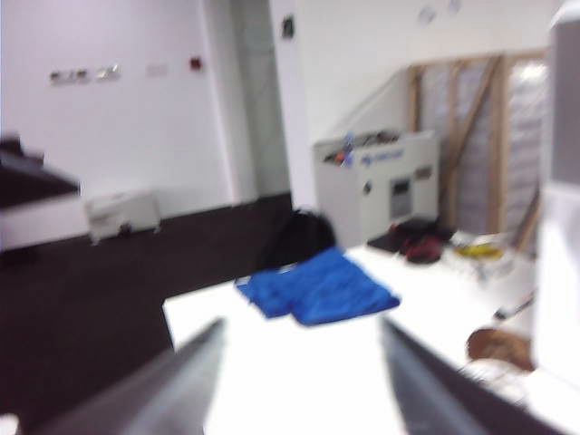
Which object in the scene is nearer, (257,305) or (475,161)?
(257,305)

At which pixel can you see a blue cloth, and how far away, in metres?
(317, 285), 0.668 metres

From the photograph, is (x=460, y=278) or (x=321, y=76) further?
(x=321, y=76)

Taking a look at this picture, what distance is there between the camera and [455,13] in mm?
2699

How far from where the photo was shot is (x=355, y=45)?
242.0 cm

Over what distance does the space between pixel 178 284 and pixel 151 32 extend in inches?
97.50

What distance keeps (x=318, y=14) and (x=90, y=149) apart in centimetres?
246.1

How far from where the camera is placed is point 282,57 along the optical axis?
2453mm

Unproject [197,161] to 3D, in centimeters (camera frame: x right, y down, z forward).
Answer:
(-98.2, -55.0, 412.8)

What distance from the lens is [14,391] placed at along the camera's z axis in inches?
66.84

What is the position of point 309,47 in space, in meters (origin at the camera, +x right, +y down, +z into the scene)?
(0.079, -0.938, 2.295)

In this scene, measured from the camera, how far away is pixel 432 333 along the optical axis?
575 mm

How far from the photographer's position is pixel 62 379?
1742mm

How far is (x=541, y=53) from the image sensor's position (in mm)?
2283

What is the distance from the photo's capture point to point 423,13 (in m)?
2.592

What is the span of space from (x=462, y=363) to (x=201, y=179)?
3891 millimetres

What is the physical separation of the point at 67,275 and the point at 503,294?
2.903 metres
